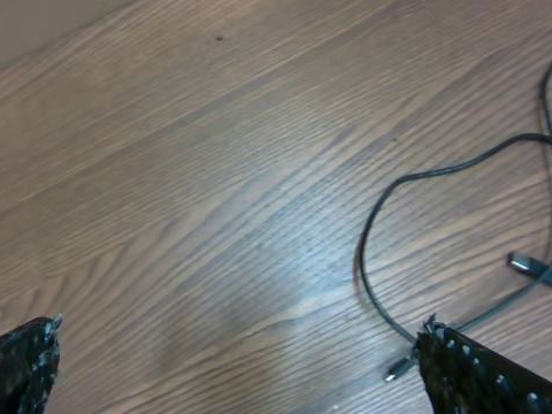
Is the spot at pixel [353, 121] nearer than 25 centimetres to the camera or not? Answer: no
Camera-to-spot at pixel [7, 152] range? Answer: 36.3 centimetres
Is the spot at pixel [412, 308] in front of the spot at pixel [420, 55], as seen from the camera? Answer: yes
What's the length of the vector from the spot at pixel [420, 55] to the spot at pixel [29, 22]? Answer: 40.5 centimetres
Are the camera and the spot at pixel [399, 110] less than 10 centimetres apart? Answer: no
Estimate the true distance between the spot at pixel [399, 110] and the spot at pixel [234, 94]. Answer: 16.2 centimetres
